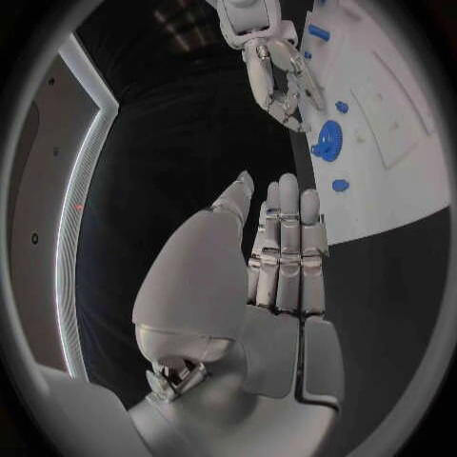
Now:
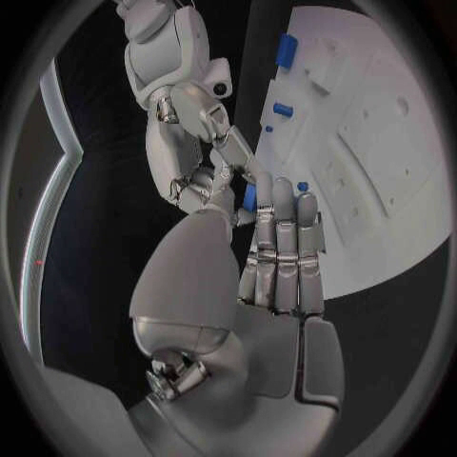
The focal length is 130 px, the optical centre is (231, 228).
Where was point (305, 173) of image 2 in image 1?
[344, 93]
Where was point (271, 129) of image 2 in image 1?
[310, 56]
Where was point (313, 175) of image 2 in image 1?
[352, 93]
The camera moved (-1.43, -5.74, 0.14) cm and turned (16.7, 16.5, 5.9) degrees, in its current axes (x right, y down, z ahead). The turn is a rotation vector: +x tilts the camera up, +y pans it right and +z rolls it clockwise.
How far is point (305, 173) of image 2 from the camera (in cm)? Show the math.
Match in image 1: (344, 93)
Lens distortion: too large to triangulate
Estimated depth: about 19.5 cm
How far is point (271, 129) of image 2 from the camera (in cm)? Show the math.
Match in image 1: (310, 56)
Lens distortion: too large to triangulate
Estimated depth: about 26.2 cm
